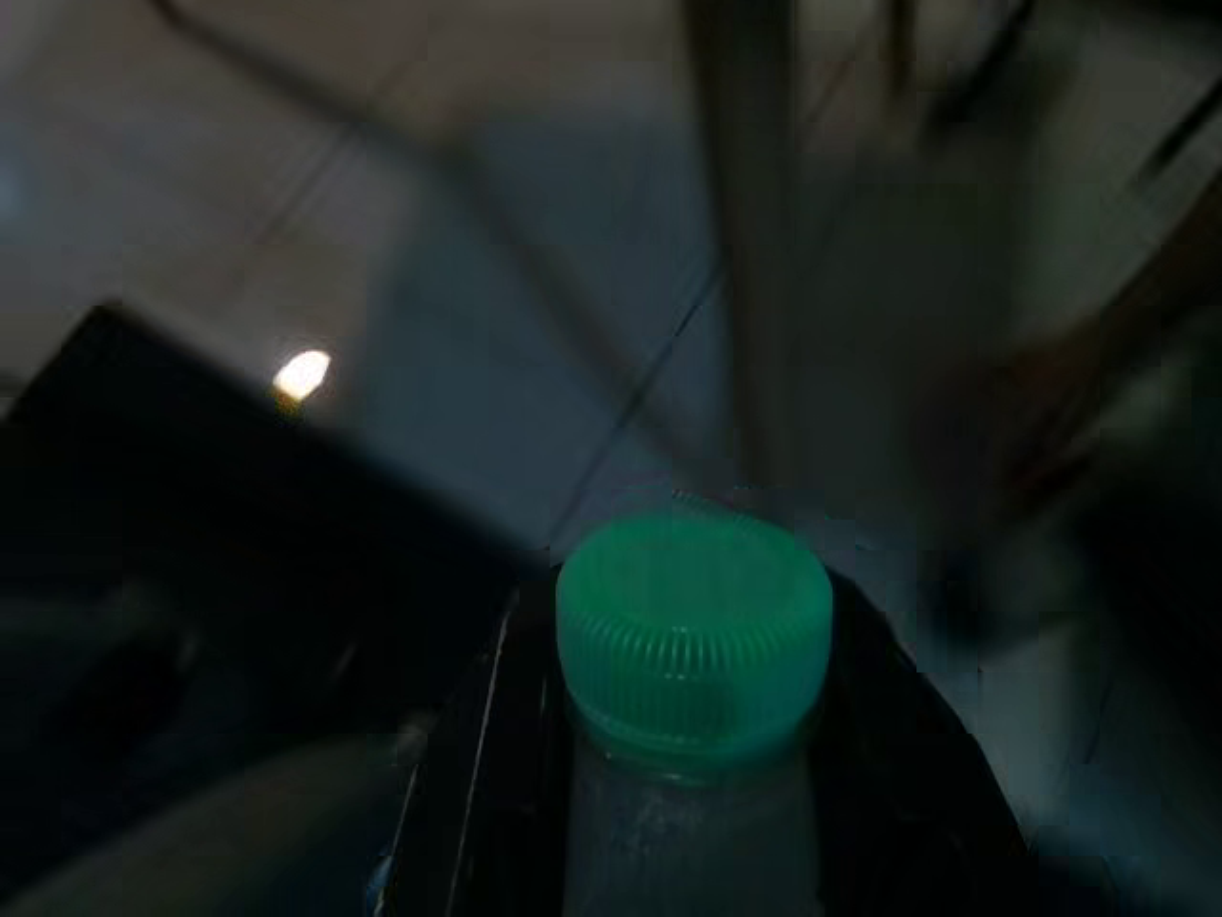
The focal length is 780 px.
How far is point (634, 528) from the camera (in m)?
0.083
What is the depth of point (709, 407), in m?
0.848
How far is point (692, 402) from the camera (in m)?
0.850
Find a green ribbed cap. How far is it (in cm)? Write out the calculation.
Location: (694, 616)
Edges: (560, 642), (829, 642)
Size in pixels = 829 - 560 = 269 px
Actual size: about 2.4 cm
Depth = focal length * actual size / size in pixels = 780 * 2.4 / 269 = 7.0 cm
